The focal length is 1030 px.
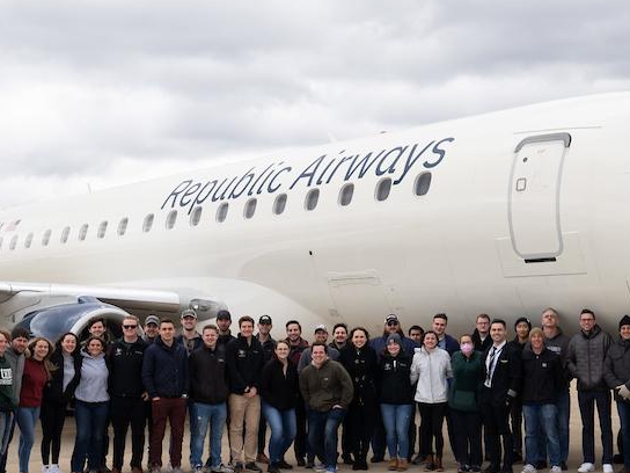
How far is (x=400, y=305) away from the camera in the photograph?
11861 mm

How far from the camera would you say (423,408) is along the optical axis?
10.7 meters

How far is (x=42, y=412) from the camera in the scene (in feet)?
34.1

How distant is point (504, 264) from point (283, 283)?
3.62 metres

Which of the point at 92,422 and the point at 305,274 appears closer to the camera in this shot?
the point at 92,422

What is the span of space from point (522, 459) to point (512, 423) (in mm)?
660

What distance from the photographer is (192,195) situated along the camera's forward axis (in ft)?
51.0

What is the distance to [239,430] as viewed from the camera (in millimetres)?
10914

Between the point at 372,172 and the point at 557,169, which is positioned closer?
the point at 557,169

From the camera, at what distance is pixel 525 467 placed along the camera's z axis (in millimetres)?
10215

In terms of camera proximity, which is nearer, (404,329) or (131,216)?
(404,329)

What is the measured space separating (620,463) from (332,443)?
306 cm

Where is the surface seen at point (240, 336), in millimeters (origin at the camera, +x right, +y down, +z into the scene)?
(-792, 1069, 10941)

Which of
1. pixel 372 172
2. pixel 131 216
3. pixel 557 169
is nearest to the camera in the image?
pixel 557 169

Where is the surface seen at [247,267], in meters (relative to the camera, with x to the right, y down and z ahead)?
(-0.90, 0.42, 13.74)

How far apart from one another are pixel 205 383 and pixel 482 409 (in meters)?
2.83

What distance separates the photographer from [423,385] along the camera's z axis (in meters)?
10.5

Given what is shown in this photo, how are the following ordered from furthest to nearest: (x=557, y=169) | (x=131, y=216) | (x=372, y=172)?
(x=131, y=216) > (x=372, y=172) > (x=557, y=169)

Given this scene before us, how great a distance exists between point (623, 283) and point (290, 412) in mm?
3729

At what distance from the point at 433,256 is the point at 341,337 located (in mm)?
1332

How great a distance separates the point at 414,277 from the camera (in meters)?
11.5

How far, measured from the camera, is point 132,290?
49.5 feet

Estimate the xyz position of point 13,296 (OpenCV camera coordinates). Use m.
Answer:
(-4.44, 0.89, 15.25)
